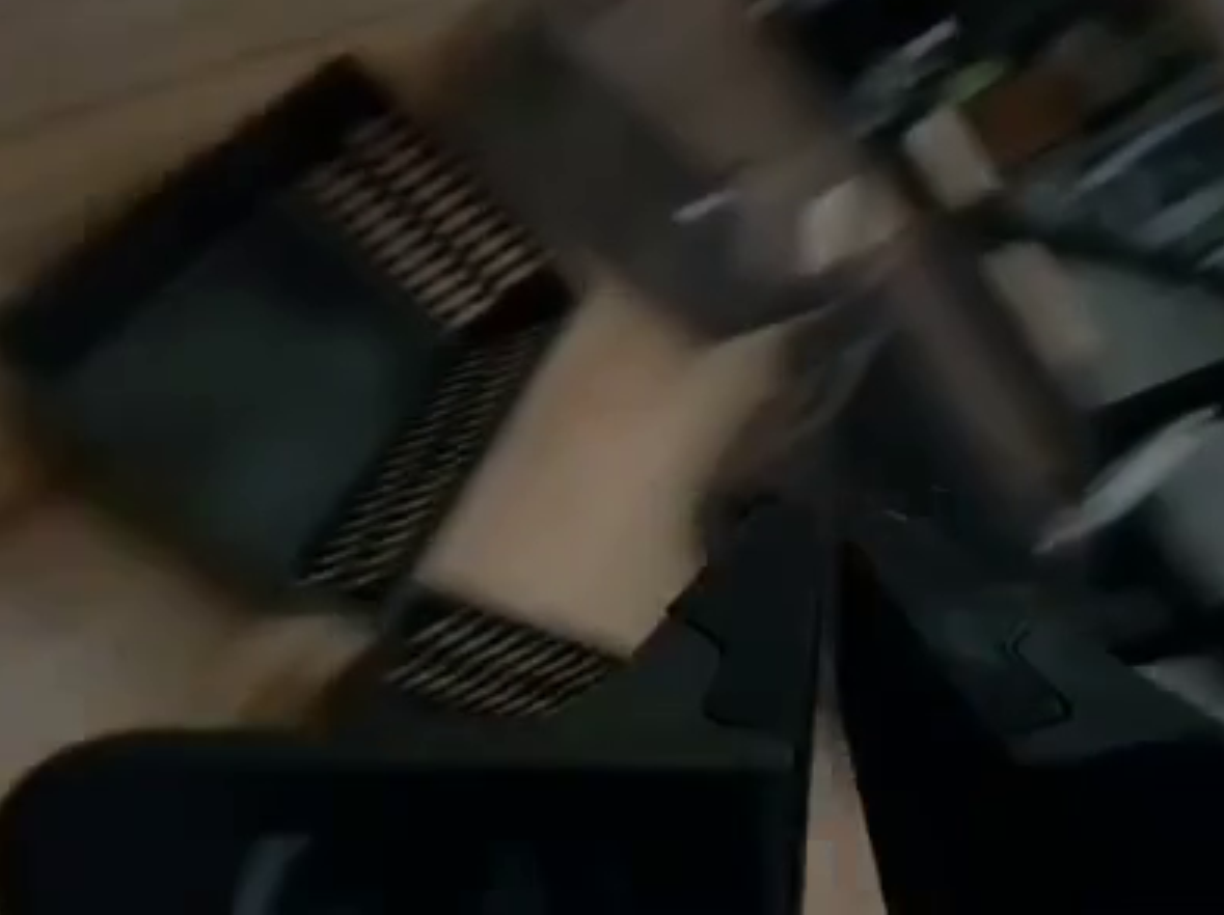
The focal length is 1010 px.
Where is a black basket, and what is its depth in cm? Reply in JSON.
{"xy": [272, 353], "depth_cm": 31.8}
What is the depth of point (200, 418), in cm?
29.4
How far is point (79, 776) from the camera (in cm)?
3.3
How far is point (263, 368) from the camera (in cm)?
31.4
